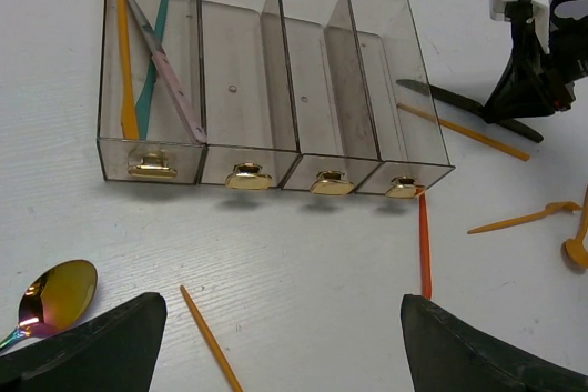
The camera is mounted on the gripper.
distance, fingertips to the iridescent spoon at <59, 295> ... 23 cm
